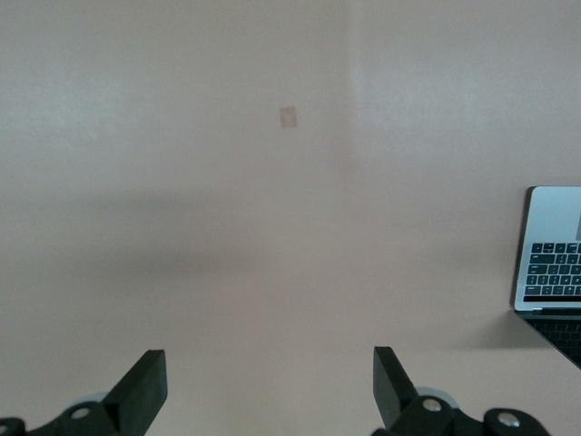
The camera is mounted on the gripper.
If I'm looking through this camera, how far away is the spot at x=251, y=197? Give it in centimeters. Around 54.1 cm.
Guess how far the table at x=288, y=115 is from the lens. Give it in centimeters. Around 51.3 cm.
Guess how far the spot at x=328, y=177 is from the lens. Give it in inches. Around 21.1 in.
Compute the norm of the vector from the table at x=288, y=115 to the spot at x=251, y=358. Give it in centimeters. Around 40.7 cm.
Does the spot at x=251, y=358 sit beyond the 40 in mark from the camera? No.
